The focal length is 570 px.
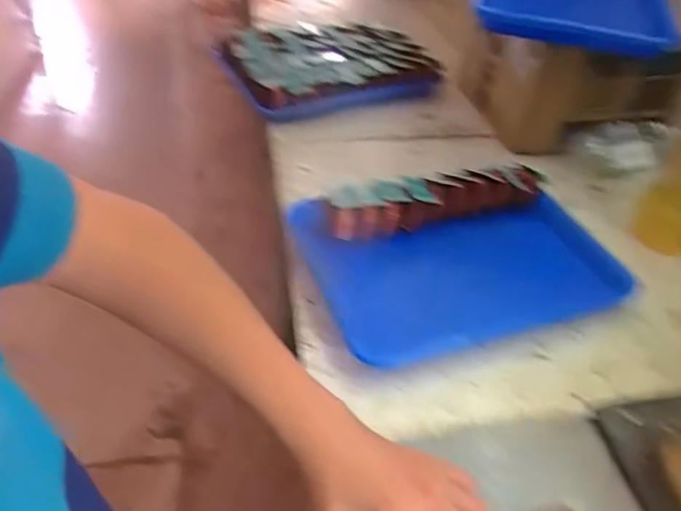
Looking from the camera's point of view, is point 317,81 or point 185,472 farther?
point 185,472

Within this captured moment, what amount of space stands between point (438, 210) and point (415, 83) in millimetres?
359

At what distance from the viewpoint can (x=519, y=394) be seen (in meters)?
0.524

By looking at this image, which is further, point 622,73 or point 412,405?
point 622,73

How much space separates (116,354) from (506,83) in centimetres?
107.6

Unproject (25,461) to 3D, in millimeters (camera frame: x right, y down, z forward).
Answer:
(-159, 104, 286)

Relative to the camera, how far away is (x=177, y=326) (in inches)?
16.74

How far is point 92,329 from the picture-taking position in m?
1.381

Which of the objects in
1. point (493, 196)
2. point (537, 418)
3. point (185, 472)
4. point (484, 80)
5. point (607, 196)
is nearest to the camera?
point (537, 418)

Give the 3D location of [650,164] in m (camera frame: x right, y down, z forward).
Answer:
(0.464, -0.136, 0.850)

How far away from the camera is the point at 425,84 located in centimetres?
94.2

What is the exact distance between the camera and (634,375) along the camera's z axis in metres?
0.551

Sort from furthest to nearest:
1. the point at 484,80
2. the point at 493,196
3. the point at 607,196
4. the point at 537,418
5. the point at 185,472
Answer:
the point at 185,472, the point at 484,80, the point at 607,196, the point at 493,196, the point at 537,418

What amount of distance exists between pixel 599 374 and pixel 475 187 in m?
0.261

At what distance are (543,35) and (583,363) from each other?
402mm

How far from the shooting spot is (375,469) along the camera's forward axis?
0.384 meters

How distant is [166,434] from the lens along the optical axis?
1264mm

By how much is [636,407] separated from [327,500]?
299mm

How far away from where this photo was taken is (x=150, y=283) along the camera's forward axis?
0.420 meters

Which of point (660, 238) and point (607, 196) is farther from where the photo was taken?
point (607, 196)

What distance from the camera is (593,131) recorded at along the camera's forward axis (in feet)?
2.704

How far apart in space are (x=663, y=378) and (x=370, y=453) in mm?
333

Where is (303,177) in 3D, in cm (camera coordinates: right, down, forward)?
(-5.1, -10.7, 77.2)
